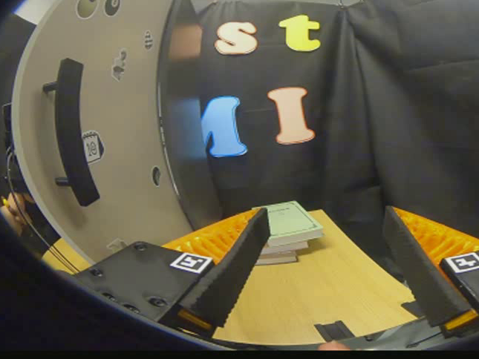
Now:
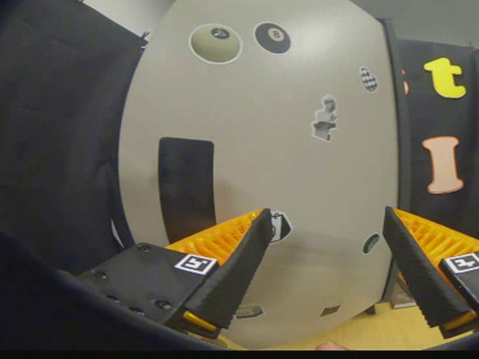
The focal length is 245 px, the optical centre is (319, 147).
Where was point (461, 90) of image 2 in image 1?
[315, 43]
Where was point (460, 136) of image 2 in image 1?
[309, 87]
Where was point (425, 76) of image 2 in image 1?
[278, 32]
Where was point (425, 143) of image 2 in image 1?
[271, 94]
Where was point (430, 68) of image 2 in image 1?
[285, 25]
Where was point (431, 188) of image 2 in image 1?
[280, 138]
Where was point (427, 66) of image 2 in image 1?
[282, 23]
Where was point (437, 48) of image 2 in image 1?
[299, 7]
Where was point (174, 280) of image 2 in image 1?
on the gripper
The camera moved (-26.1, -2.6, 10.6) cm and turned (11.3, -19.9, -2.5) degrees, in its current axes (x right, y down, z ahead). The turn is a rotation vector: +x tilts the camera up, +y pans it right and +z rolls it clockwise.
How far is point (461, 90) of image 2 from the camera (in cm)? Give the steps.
In image 1: (315, 43)
Lens distortion: too large to triangulate
Depth by eye ~ 92.0 cm
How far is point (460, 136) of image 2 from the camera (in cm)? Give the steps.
In image 1: (309, 87)
Lens distortion: too large to triangulate
Depth by eye ~ 90.0 cm
